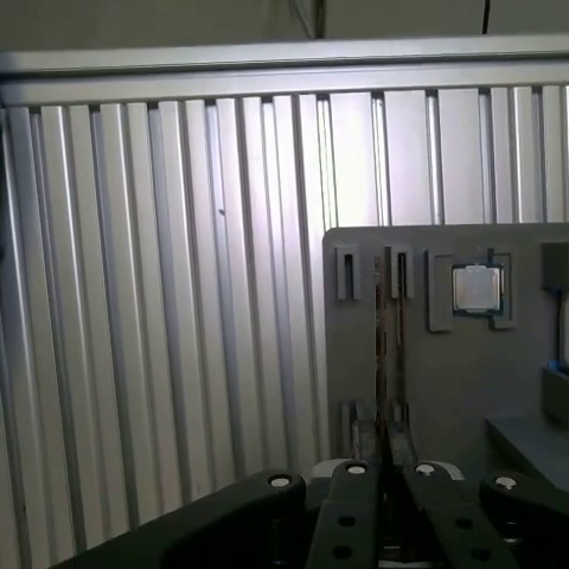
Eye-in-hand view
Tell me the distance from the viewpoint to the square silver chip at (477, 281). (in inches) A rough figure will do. ~13 in.
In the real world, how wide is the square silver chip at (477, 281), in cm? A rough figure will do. ~3 cm.
